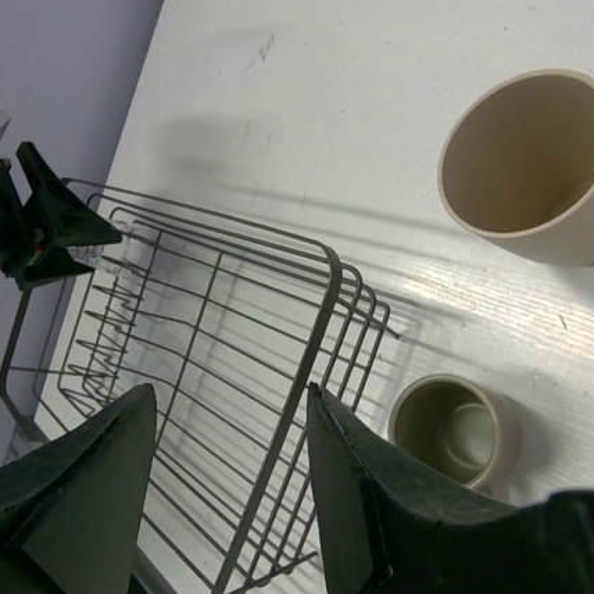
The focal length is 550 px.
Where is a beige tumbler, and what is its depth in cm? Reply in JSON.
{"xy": [537, 176], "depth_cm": 30.8}
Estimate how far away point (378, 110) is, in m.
0.437
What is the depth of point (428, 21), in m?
0.417
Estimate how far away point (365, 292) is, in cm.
41.9
